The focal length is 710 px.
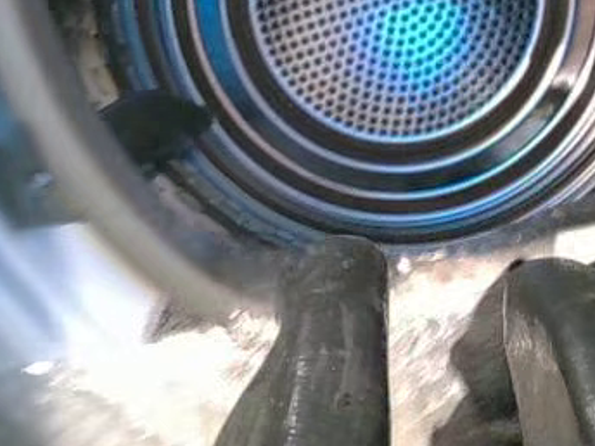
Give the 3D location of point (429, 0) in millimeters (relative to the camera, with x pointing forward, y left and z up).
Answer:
(759, -147, 247)

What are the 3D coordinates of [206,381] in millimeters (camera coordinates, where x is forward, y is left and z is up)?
(249, 31, -54)

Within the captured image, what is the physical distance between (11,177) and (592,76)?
0.634 meters

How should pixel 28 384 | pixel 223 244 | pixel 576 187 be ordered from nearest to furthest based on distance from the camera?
pixel 28 384 < pixel 223 244 < pixel 576 187

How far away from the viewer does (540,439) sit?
0.075 meters

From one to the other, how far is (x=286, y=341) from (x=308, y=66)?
734mm

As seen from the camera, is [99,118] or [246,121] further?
[246,121]

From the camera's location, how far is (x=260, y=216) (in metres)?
0.734

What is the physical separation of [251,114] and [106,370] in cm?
55.6

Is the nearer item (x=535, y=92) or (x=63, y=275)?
(x=63, y=275)

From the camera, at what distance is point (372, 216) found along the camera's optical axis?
760 mm

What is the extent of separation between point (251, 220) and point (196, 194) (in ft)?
0.200

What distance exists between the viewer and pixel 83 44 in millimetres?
654

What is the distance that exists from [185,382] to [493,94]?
0.613 m

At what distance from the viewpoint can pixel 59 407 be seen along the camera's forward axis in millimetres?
250

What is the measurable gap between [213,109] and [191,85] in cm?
3.5

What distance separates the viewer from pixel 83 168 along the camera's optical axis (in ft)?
0.861

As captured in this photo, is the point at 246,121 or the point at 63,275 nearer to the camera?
the point at 63,275

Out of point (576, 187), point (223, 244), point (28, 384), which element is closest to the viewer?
point (28, 384)

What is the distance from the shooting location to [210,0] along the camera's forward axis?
74.2cm

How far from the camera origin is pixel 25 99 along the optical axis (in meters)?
0.259

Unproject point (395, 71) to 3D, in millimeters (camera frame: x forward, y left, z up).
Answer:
(778, -110, 170)

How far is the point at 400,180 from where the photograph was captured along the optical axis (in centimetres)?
78.0
